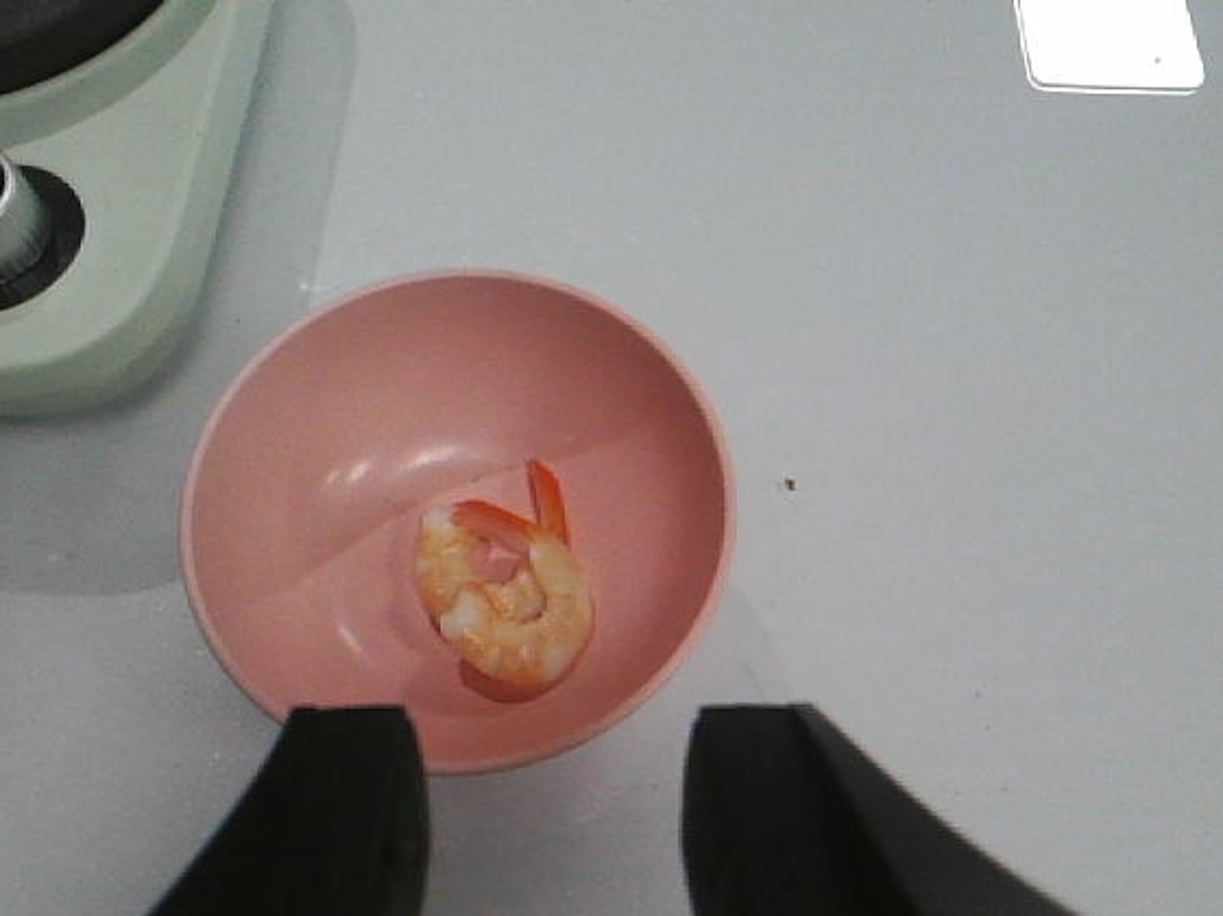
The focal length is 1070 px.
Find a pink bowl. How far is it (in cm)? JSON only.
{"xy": [402, 402], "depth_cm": 31.3}
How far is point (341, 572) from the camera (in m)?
0.306
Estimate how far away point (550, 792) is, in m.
0.290
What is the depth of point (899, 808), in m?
0.090
